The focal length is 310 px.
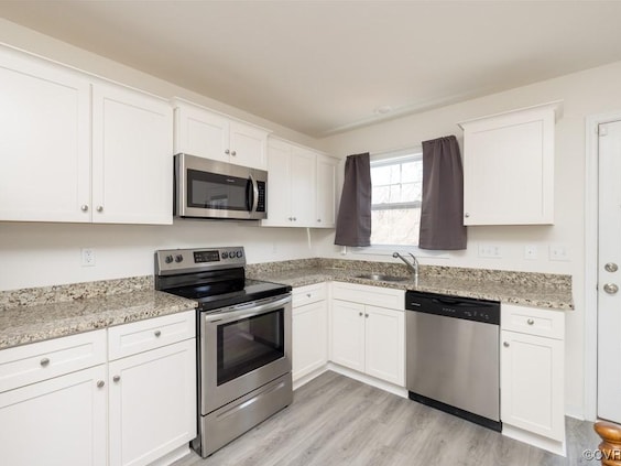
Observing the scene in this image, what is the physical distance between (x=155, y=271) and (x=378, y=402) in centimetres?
201

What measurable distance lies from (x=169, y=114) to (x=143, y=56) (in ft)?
1.42

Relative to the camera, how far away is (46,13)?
1.62m

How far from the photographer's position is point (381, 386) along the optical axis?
271cm

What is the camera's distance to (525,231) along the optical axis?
2515 millimetres

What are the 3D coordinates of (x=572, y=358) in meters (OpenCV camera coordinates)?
(1.92, 0.93, 2.35)

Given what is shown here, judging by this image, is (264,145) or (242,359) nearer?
(242,359)

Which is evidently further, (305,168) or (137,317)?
(305,168)

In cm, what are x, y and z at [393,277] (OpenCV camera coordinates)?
(84, 45, 319)

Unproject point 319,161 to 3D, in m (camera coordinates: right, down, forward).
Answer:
(0.10, -0.78, 3.38)

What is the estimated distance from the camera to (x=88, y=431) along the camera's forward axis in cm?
143

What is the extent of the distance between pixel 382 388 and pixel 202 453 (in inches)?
60.8

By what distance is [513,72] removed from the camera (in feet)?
7.63

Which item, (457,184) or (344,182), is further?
(344,182)

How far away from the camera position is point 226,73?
7.46ft

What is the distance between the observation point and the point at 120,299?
1874 millimetres

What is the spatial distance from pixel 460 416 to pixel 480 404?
205mm

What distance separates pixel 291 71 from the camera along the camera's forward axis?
2.27 m

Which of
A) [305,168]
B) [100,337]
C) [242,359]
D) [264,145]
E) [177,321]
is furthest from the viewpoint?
[305,168]

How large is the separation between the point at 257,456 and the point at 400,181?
269 centimetres

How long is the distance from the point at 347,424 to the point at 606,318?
1964mm

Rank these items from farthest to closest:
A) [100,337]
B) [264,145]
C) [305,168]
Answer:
1. [305,168]
2. [264,145]
3. [100,337]

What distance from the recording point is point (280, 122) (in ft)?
11.0
